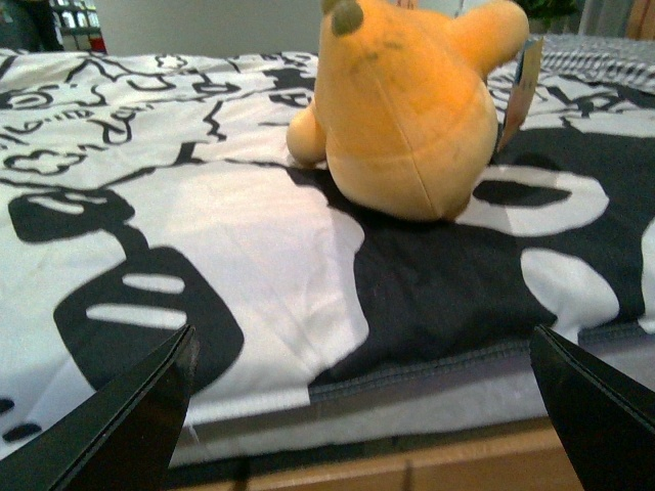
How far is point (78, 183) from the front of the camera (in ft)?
1.036

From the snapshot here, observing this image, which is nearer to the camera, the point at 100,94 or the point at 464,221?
the point at 464,221

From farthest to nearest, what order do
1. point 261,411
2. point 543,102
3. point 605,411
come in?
1. point 543,102
2. point 261,411
3. point 605,411

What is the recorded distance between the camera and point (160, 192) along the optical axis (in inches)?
11.72

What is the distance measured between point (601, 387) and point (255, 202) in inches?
8.97

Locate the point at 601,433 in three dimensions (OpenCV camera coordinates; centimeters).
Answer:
(5.3, 3.6, 7.8)

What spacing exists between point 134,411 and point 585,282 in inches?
8.41

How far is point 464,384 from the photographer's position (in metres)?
0.217

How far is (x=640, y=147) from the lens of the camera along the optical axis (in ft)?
1.101

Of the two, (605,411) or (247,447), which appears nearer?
(605,411)

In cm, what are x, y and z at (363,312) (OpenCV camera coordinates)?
(1.7, 3.0, 19.6)

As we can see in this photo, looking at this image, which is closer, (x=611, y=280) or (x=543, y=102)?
(x=611, y=280)

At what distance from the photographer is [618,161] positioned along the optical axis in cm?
30.9

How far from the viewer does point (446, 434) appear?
24.0 centimetres

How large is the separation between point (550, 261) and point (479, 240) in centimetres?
3.7

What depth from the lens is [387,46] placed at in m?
0.191

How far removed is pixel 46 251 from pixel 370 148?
186 millimetres

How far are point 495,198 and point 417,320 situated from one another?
118mm

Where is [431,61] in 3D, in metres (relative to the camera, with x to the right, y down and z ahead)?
(0.050, -0.090, 0.194)

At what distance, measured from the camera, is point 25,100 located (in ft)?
2.092

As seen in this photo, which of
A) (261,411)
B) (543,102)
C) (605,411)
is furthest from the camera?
(543,102)

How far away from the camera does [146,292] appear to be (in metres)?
0.197

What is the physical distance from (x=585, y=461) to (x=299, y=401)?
126mm
